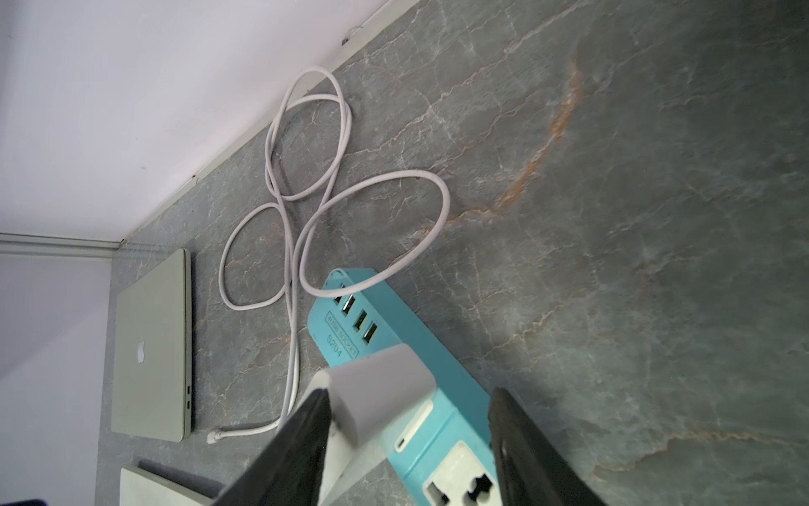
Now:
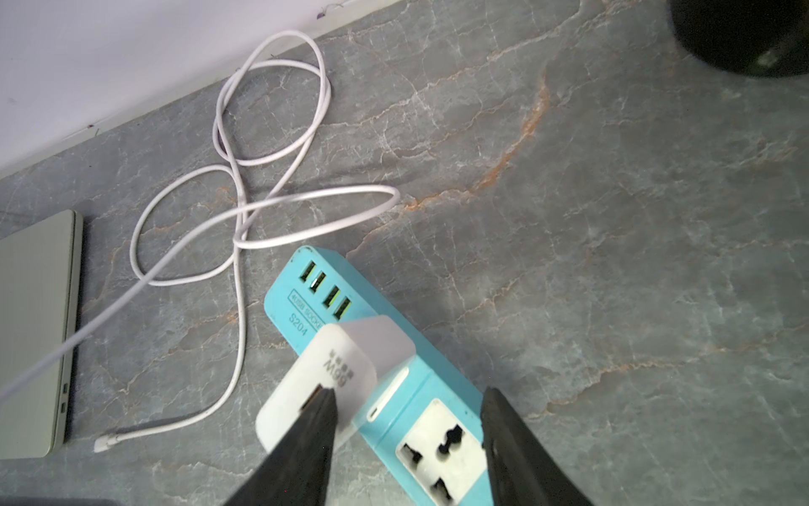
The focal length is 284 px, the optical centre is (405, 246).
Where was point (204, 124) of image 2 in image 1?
[259, 166]
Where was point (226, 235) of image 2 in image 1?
[280, 265]
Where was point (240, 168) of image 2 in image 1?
[287, 204]
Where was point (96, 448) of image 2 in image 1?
[208, 440]
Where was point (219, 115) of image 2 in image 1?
[268, 157]
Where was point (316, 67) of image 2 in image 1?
[338, 98]
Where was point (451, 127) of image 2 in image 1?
[468, 138]
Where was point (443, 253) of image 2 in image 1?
[465, 281]
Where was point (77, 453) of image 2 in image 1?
[199, 441]
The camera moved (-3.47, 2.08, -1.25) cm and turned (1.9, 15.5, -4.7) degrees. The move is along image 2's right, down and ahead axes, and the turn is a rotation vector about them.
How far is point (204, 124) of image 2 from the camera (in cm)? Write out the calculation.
Match in image 1: (259, 166)
Lens distortion: small
With the camera's turn undone = (259, 166) rotated by (-1.9, -15.5, 4.7) degrees = (154, 143)
Shift in x = 154 − 204 = -50 px
Pixels from centre = 154 − 405 = -251 px
Depth = (focal length × move right − pixels from centre × move ahead) ÷ shift = (284 × (-3.47) − (-251) × (-1.25)) ÷ (-50) = (-985.48 − 313.75) ÷ (-50) = -1299.23 ÷ (-50) = 26.0 cm
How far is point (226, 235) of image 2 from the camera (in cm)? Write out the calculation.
Match in image 1: (280, 265)
Lens distortion: small
With the camera's turn undone = (280, 265) rotated by (-1.9, -15.5, 4.7) degrees = (171, 263)
Shift in x = 171 − 226 = -55 px
Pixels from centre = 171 − 405 = -234 px
Depth = (focal length × move right − pixels from centre × move ahead) ÷ shift = (284 × (-3.47) − (-234) × (-1.25)) ÷ (-55) = (-985.48 − 292.5) ÷ (-55) = -1277.98 ÷ (-55) = 23.2 cm
